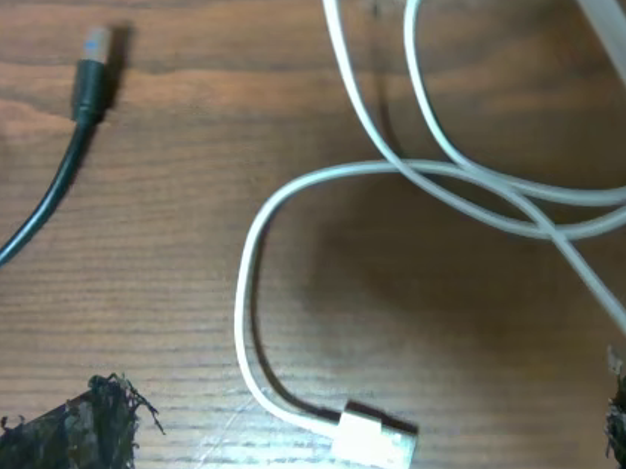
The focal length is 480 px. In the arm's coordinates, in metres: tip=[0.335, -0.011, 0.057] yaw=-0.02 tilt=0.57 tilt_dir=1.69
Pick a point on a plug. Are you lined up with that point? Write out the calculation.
Plug: pixel (376, 438)
Where the gripper would land: (378, 379)
Offset right in the picture ≈ -0.001 m
Offset up in the picture ≈ -0.019 m
Picture right, in the arm's axes = (cos(yaw), sin(yaw)) = (cos(-0.02), sin(-0.02)) = (1.000, -0.020)
Picture up, in the arm's axes = (-sin(yaw), cos(yaw)) = (0.020, 1.000)
Move = offset right × picture right + offset up × picture up = -0.001 × (1.000, -0.020) + (-0.019) × (0.020, 1.000) = (-0.001, -0.019) m
Goal = tip + move = (0.335, -0.011) + (-0.001, -0.019) = (0.334, -0.030) m
Length of the move = √((-0.001)² + (-0.019)²) = 0.019 m
Lined up (within 0.02 m)? 0.019 < 0.02, so yes
